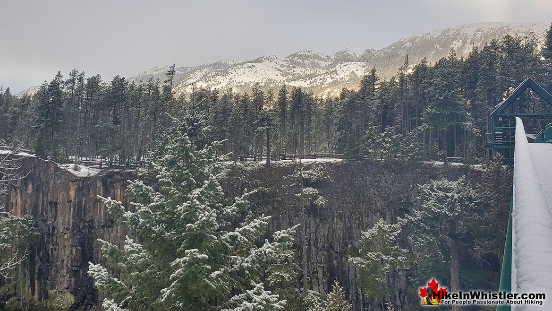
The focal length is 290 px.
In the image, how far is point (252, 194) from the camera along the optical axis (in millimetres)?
32500

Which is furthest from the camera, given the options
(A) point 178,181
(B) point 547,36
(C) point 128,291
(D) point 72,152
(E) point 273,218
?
(D) point 72,152

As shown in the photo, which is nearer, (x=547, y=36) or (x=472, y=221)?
(x=472, y=221)

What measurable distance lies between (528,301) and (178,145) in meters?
10.1

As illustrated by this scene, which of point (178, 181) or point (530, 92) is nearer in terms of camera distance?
point (178, 181)

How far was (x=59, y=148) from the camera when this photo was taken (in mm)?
43688

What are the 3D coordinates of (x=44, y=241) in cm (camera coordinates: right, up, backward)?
(-2646, -983, -3356)

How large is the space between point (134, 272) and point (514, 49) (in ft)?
164

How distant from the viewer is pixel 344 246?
1207 inches

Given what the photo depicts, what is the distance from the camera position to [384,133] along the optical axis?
3566 centimetres

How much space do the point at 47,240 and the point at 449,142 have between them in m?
52.0

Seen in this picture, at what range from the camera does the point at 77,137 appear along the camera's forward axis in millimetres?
48531

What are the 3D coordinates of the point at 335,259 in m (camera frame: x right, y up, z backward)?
(6.06, -10.68, -30.17)

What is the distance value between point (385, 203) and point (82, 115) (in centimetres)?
5961

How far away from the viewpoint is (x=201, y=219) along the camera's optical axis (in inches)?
319

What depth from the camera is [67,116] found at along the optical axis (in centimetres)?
5125

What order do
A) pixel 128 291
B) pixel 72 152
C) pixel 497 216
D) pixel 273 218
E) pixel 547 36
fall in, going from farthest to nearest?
pixel 72 152 → pixel 547 36 → pixel 273 218 → pixel 497 216 → pixel 128 291

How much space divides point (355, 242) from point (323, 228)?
140 inches

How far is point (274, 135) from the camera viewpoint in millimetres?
52281

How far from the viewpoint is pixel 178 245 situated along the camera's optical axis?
9.21 m

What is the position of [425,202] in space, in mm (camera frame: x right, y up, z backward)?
(12827, -4026, -25203)

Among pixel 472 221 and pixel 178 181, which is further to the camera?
pixel 472 221

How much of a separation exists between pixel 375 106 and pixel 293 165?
17.9 m
